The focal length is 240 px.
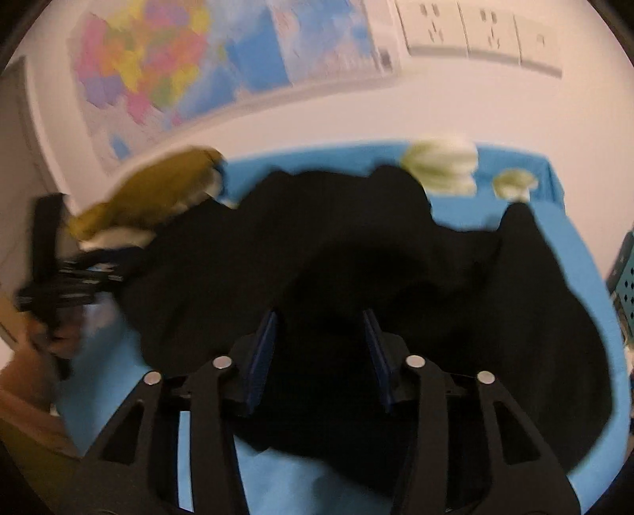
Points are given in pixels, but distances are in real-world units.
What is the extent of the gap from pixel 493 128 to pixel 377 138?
17.8cm

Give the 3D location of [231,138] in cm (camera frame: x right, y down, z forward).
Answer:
(-15.9, -21.1, 38.5)

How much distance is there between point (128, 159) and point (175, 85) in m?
0.342

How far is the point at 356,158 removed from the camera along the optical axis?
1.101 ft

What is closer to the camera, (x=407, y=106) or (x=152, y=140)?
(x=407, y=106)

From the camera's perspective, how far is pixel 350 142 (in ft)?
1.099

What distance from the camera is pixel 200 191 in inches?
15.28

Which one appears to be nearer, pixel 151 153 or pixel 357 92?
pixel 357 92

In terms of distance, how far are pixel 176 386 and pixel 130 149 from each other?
71.5 centimetres

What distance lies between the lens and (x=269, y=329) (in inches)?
4.04

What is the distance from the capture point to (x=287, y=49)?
0.846 ft

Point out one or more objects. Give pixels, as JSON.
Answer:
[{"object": "bed", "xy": [567, 238]}]

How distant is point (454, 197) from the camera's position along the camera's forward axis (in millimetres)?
284

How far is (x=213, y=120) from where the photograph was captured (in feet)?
1.202

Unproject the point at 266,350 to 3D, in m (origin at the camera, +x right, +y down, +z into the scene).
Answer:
(-0.022, 0.039, 0.093)

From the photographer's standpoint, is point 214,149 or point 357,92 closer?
point 357,92

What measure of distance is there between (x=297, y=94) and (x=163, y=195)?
0.843 feet

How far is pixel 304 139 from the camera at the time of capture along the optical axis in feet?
1.154
